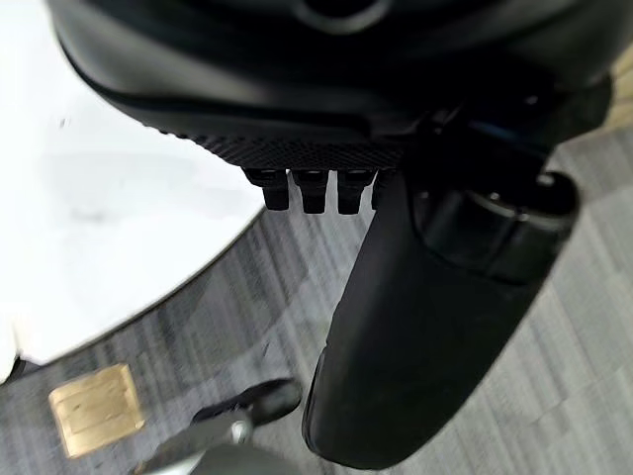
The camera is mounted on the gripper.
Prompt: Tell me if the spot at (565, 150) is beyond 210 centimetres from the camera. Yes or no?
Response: no

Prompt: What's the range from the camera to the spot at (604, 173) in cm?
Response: 100.1 centimetres

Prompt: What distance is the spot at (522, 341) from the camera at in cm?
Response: 76.2 centimetres

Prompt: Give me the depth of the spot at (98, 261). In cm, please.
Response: 24.2 centimetres

